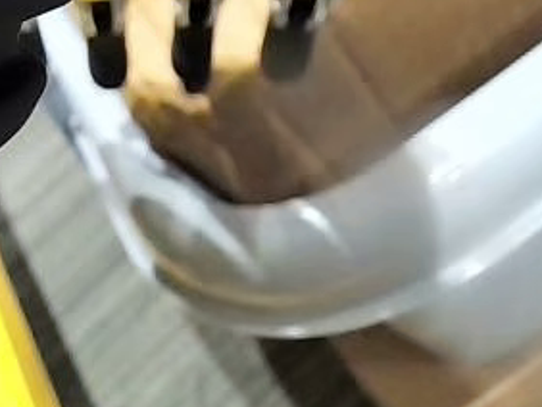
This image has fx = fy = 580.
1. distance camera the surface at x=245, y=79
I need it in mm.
168
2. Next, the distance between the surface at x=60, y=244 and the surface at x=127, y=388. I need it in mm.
219
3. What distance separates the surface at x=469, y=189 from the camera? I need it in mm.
148
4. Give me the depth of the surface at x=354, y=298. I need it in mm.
152
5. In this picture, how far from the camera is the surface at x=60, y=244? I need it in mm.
764
